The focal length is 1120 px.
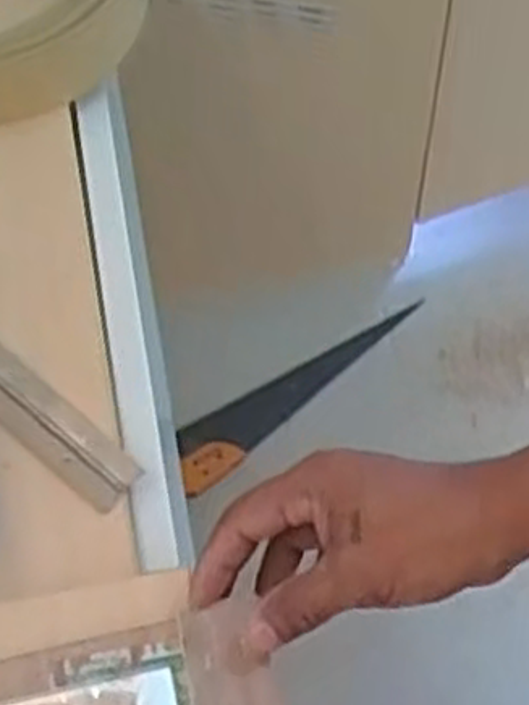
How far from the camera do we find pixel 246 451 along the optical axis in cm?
143.6

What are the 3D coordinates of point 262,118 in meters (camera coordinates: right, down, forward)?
(0.000, -0.317, 1.574)

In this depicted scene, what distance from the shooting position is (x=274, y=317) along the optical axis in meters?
1.529

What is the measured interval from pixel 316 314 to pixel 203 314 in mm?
154

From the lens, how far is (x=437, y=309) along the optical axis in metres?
1.524

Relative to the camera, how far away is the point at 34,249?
666mm

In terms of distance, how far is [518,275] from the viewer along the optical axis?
155.6cm

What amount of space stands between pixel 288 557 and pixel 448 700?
2.901 feet

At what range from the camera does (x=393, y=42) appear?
144.7cm

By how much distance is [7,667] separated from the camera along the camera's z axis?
1.664ft

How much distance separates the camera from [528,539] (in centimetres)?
44.8

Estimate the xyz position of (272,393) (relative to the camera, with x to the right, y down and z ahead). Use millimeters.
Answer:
(12, 56, 1511)

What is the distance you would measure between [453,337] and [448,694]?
46.8cm

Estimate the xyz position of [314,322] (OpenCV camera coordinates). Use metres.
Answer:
(0.069, -0.039, 1.534)

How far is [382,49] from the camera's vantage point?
1458 millimetres
